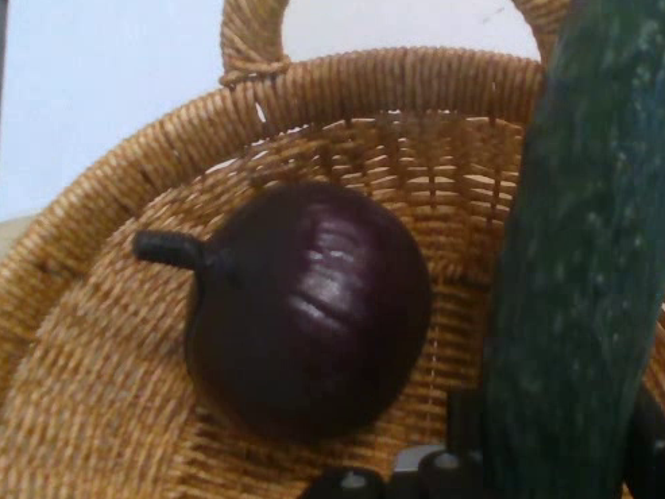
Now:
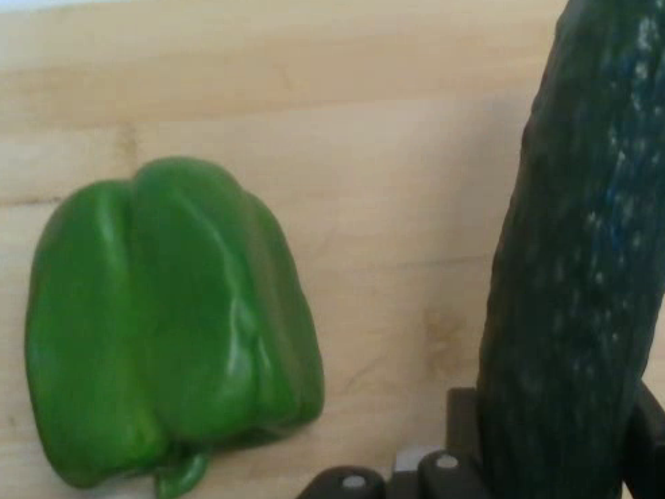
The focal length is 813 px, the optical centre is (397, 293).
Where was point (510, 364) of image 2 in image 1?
moved
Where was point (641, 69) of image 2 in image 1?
moved
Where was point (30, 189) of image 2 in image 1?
out of view
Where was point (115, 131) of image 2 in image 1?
out of view
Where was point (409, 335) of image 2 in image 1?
out of view
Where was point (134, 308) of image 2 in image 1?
out of view
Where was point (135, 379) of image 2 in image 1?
out of view
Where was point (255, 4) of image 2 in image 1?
out of view
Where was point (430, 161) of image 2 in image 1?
out of view
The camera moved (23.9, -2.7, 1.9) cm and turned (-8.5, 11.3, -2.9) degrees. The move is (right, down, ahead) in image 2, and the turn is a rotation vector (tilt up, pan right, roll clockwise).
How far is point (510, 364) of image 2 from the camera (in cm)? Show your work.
Same point in image 1: it moved, so can't triangulate
Estimated depth ≈ 15.6 cm
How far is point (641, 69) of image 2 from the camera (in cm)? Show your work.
Same point in image 1: it moved, so can't triangulate
Estimated depth ≈ 14.0 cm
